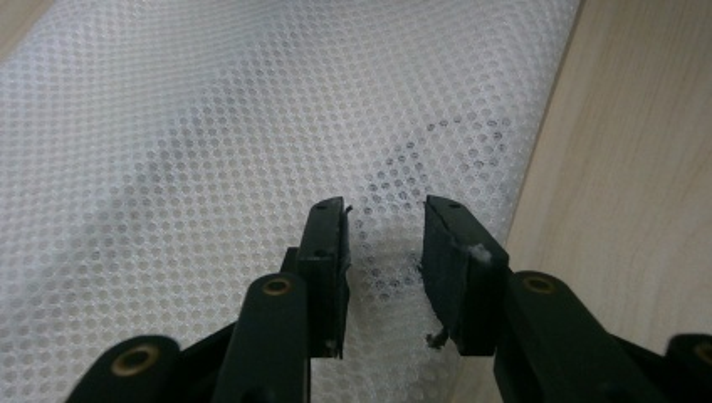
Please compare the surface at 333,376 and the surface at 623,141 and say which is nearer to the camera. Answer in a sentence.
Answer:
Between the surface at 333,376 and the surface at 623,141, the one that comes first in depth is the surface at 333,376.
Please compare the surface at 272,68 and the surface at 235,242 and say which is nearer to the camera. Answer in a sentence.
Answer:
Between the surface at 272,68 and the surface at 235,242, the one that comes first in depth is the surface at 235,242.
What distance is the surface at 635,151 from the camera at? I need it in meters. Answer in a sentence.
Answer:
The distance between the lens and the surface at 635,151 is 0.164 m.
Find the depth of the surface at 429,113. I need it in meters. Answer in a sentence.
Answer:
Seen from the camera, the surface at 429,113 lies at a depth of 0.158 m.
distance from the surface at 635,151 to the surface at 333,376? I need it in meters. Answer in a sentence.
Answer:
The distance separating the surface at 635,151 and the surface at 333,376 is roughly 0.163 m.
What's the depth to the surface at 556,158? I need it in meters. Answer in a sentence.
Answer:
The surface at 556,158 sits 0.165 m from the camera.
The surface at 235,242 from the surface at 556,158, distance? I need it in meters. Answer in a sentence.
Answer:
The distance separating the surface at 235,242 and the surface at 556,158 is roughly 0.145 m.
